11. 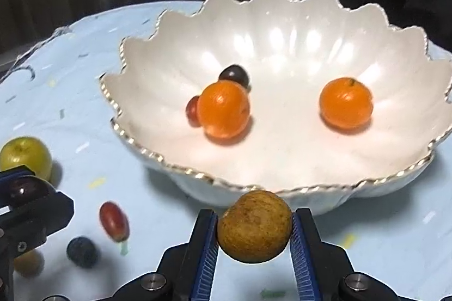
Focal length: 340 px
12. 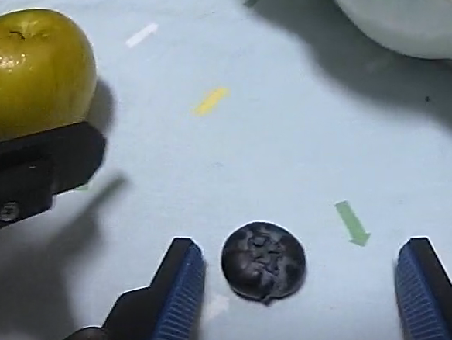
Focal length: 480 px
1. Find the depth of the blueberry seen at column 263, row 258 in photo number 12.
That's 117 millimetres.
